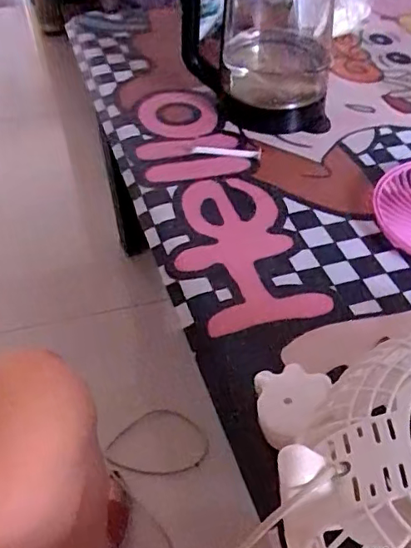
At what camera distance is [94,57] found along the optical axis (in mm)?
807

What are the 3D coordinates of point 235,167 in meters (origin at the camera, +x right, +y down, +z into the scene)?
(0.035, -0.117, 0.627)

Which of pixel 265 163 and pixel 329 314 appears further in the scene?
pixel 265 163

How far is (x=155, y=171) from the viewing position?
0.620 meters

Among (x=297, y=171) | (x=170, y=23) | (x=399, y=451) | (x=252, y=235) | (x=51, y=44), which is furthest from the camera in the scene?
(x=51, y=44)

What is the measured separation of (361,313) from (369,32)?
2.006 ft

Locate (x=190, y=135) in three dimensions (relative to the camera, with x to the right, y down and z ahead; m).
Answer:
(-0.016, -0.162, 0.675)

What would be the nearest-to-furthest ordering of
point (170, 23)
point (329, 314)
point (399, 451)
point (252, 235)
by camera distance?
1. point (399, 451)
2. point (329, 314)
3. point (252, 235)
4. point (170, 23)

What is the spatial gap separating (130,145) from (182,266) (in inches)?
8.45

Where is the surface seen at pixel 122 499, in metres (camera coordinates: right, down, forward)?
(-0.126, 0.341, 0.782)

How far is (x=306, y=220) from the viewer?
0.566 meters

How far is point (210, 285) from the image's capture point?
1.659ft

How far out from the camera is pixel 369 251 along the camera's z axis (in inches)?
20.99

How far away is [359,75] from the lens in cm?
74.1

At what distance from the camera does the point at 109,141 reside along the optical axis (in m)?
0.702

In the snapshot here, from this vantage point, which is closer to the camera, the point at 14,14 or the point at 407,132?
the point at 407,132

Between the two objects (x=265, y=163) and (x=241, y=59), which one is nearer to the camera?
(x=265, y=163)

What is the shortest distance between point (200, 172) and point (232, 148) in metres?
0.067

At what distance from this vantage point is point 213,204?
1.910ft

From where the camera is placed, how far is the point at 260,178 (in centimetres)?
61.3

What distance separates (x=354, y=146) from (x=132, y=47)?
366 millimetres

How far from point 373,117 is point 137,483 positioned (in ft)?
2.056

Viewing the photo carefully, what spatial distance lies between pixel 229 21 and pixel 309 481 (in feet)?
1.909
